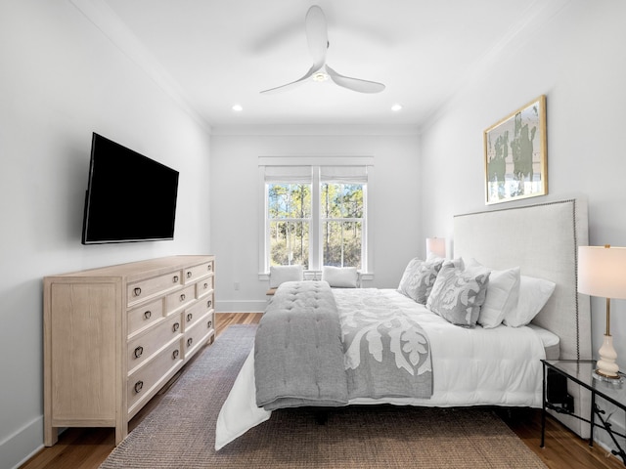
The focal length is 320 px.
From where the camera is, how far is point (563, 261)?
2002mm

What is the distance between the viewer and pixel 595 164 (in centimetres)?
189

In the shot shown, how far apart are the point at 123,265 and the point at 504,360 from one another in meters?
2.80

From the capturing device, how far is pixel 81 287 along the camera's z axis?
1838 mm

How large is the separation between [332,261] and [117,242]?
309 centimetres

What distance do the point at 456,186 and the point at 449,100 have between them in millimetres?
1072

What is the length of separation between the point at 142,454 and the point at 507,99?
368cm

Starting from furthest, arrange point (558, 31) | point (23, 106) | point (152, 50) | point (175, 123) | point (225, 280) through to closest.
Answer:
point (225, 280) → point (175, 123) → point (152, 50) → point (558, 31) → point (23, 106)

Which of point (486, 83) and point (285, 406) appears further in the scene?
point (486, 83)

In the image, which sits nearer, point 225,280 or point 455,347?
point 455,347

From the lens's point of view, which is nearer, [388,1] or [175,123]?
[388,1]

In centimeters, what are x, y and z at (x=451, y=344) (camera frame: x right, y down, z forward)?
(86, 69, 198)

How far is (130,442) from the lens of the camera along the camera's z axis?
1.86 m

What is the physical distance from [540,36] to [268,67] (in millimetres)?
2263

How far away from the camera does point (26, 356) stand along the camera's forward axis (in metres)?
1.75

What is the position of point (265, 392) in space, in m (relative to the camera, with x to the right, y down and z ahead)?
(-0.27, 0.91, 1.81)

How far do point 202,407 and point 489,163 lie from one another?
3.18 meters

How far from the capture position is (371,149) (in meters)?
4.84

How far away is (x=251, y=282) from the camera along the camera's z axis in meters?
4.85

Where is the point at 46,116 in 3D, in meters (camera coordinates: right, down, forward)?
(-1.60, -0.71, 1.90)

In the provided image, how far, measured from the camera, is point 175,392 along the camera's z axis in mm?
2457

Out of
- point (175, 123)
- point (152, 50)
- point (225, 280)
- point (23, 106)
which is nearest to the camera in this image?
point (23, 106)

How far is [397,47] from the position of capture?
9.16 feet
